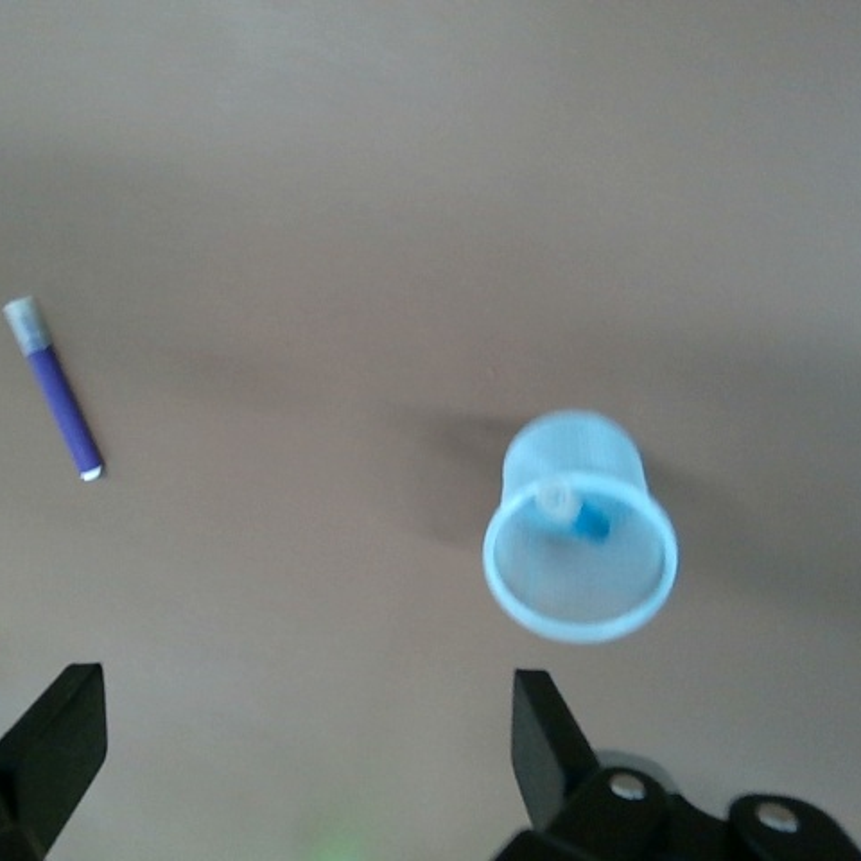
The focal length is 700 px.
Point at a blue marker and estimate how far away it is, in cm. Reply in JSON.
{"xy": [24, 318], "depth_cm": 46.9}
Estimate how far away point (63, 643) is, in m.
0.581
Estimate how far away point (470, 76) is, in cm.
35.3
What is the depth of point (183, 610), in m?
0.534
